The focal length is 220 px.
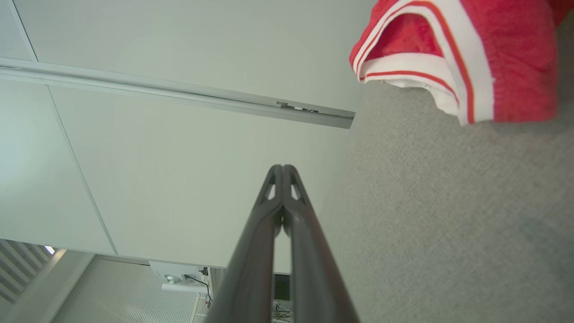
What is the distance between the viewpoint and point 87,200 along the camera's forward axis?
987 millimetres

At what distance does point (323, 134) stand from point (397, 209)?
0.56 m

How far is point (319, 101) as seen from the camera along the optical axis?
27.41 inches

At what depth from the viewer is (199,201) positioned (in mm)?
981

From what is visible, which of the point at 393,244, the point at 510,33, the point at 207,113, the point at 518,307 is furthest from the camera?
the point at 207,113

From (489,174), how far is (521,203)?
25mm

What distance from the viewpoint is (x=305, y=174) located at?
0.87 m

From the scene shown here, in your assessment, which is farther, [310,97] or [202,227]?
[202,227]

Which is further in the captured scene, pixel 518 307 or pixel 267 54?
pixel 267 54

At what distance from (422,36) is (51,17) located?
903 mm

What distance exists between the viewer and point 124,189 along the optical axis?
36.93 inches

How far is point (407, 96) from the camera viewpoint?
0.24 m

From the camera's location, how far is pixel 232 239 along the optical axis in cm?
114.5

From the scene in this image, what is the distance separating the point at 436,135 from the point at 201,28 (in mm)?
625

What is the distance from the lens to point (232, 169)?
867mm

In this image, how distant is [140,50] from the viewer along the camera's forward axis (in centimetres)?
61.6

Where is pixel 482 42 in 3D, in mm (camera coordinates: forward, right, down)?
(99, 92, -55)

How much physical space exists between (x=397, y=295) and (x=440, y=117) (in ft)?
0.56

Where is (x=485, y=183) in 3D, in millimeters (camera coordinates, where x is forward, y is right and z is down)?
(141, 132, 16)

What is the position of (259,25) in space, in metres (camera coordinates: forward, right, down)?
(0.576, -0.070, -0.352)

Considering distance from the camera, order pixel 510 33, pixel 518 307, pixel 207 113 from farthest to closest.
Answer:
pixel 207 113 → pixel 518 307 → pixel 510 33

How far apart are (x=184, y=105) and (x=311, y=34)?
0.45m

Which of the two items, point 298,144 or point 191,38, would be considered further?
point 298,144
